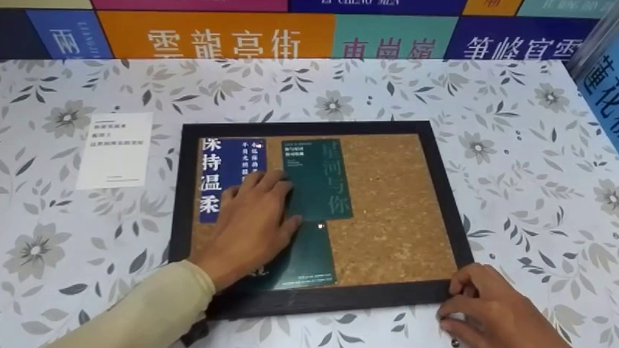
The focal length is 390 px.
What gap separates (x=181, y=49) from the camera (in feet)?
2.287

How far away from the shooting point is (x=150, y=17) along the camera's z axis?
2.144 feet

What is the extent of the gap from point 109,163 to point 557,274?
2.142 ft

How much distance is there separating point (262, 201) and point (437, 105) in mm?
394

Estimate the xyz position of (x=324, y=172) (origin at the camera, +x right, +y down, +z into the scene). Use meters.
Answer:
(0.022, -0.002, 0.571)

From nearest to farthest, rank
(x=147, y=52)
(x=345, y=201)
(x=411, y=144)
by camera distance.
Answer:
(x=345, y=201)
(x=411, y=144)
(x=147, y=52)

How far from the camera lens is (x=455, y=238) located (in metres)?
0.524

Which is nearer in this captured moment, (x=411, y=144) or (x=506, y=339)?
(x=506, y=339)

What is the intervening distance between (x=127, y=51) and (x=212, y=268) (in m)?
0.474

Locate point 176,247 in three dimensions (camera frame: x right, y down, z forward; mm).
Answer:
(-168, 93, 494)

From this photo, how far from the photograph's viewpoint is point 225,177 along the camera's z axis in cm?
55.7

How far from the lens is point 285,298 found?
1.539 feet

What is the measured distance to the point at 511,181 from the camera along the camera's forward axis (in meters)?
0.604

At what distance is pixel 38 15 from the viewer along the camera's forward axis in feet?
2.068

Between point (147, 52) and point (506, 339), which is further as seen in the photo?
point (147, 52)

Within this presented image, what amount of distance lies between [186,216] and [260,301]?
0.150 meters

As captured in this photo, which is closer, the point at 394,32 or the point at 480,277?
the point at 480,277

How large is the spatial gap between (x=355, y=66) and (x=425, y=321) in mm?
463

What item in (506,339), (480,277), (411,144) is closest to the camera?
(506,339)

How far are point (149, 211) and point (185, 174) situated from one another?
6.8 centimetres

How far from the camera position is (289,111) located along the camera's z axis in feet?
2.150

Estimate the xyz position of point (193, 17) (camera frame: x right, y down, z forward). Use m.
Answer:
(-0.190, -0.254, 0.660)

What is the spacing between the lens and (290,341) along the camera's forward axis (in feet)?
1.472
